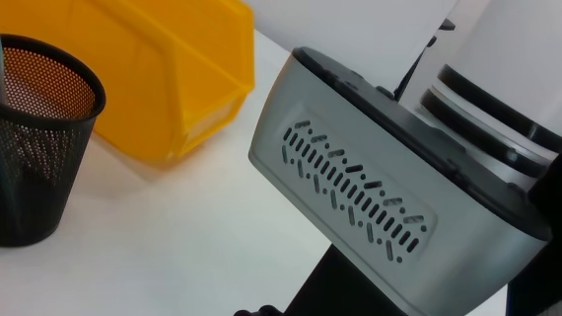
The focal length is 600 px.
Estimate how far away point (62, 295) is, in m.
0.376
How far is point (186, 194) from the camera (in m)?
0.505
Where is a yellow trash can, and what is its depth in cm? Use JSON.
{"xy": [171, 54], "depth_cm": 42.8}
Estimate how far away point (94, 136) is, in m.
0.502
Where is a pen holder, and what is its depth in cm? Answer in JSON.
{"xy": [13, 153], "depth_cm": 33.5}
